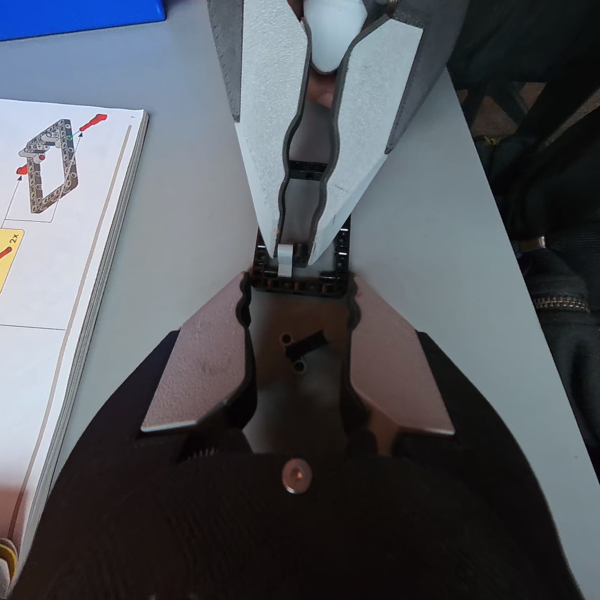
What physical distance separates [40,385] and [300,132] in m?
0.22

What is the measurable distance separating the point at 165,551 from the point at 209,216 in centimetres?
15.8

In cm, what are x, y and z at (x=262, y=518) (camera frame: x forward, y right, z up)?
(4.4, -0.7, -3.8)

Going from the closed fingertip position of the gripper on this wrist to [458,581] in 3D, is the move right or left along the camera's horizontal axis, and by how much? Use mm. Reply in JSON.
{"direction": "right", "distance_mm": 24}

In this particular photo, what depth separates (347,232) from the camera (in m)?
0.15

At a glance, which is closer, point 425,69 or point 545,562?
point 545,562

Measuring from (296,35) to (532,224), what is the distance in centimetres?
20.5

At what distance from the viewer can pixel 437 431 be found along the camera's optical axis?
2.41 inches

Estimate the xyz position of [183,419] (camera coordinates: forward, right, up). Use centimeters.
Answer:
(6.4, -2.9, -3.0)

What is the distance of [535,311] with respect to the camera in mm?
158

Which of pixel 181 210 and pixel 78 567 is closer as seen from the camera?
pixel 78 567

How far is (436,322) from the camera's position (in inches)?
5.85

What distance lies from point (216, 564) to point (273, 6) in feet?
0.51

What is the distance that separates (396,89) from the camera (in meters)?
0.10

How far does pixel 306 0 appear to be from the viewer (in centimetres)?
10.0

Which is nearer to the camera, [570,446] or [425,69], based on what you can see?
[425,69]

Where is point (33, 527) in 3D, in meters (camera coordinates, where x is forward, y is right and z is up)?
(0.119, -0.126, -0.107)

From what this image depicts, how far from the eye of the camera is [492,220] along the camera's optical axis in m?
0.17

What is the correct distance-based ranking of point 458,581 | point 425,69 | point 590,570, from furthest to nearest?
point 590,570
point 425,69
point 458,581

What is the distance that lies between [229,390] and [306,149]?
0.553 ft

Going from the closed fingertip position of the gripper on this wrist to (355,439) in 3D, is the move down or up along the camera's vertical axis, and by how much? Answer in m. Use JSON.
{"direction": "down", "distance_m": 0.048}

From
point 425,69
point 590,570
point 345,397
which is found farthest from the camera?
point 590,570

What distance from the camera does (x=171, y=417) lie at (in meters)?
0.06

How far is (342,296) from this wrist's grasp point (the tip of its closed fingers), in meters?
0.03

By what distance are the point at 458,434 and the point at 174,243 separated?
16.7cm

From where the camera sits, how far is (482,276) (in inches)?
6.12

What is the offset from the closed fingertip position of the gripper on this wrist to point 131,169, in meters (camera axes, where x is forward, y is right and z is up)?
(0.014, -0.111, 0.071)
